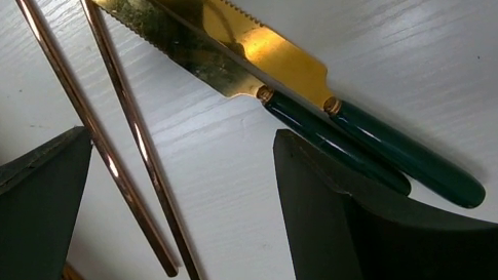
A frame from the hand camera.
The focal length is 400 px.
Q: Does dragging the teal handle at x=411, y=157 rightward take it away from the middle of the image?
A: yes
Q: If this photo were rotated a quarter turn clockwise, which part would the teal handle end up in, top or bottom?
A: bottom
